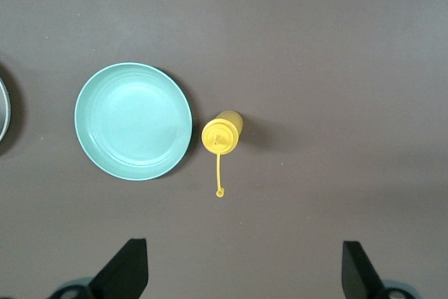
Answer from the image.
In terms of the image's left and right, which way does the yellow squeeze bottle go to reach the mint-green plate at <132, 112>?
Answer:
Left.
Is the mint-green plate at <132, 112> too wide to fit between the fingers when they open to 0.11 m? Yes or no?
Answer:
Yes.
